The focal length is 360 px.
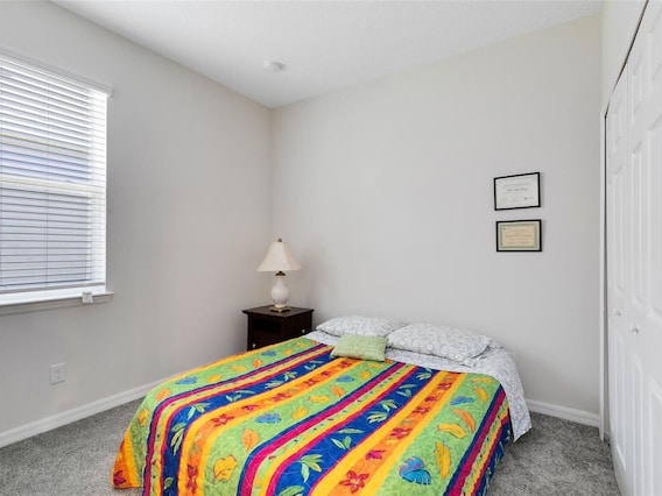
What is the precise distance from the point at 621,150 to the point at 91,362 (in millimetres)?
3271

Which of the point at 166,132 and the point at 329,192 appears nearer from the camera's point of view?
the point at 166,132

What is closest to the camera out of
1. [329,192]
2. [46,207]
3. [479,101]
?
[46,207]

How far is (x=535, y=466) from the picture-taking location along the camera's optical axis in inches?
72.5

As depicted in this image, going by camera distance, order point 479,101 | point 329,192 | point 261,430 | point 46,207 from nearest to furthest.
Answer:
point 261,430, point 46,207, point 479,101, point 329,192

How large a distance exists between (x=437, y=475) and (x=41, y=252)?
248 cm

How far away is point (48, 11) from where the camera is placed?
2260 millimetres

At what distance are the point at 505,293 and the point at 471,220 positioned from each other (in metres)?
0.58

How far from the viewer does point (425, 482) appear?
1.17 m

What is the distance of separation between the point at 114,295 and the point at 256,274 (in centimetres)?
137

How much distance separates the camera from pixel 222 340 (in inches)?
132

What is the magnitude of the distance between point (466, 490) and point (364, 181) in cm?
245

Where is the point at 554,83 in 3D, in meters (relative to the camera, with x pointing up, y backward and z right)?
(1.11, -2.42, 1.50)

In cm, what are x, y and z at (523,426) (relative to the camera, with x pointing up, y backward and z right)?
(-101, -202, 109)

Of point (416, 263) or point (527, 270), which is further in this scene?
point (416, 263)

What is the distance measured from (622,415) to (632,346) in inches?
15.9

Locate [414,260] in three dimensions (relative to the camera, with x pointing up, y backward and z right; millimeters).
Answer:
(-101, -2975, 688)

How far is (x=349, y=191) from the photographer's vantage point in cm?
335

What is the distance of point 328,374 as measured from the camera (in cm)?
208

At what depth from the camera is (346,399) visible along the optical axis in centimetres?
174

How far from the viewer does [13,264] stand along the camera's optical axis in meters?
2.15

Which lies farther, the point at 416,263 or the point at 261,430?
the point at 416,263

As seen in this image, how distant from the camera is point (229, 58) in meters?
2.88
